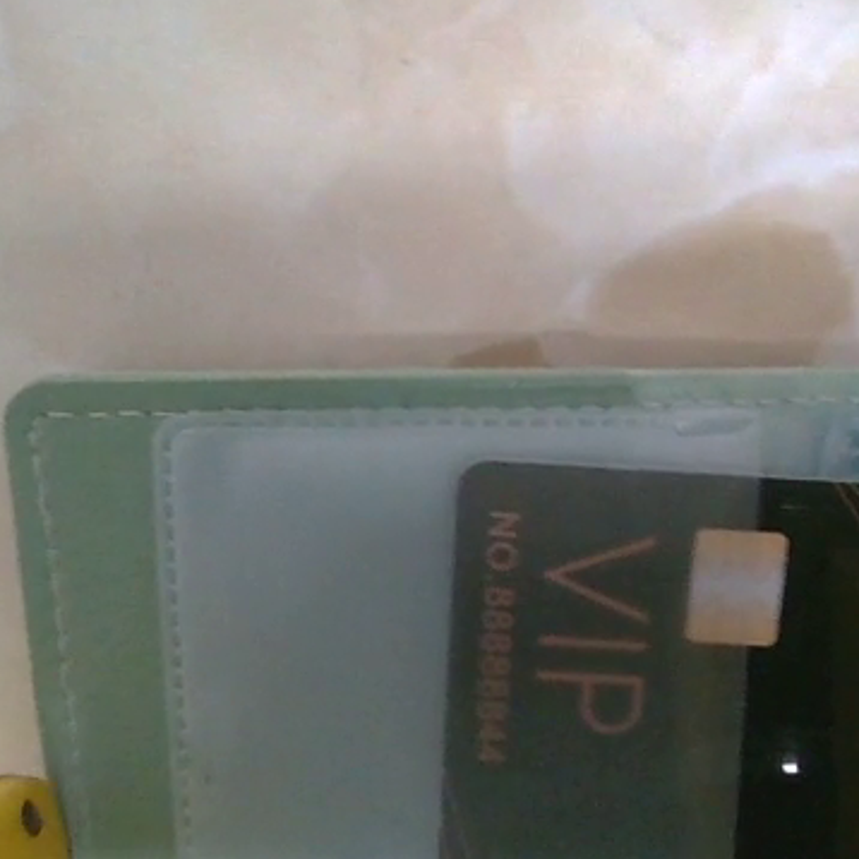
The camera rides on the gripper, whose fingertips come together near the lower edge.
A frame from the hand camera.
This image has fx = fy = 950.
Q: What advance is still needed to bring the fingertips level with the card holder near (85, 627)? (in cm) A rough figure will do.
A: 1 centimeter.
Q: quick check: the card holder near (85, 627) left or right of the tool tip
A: Left.
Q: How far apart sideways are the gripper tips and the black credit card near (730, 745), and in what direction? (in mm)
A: Right: 20 millimeters.
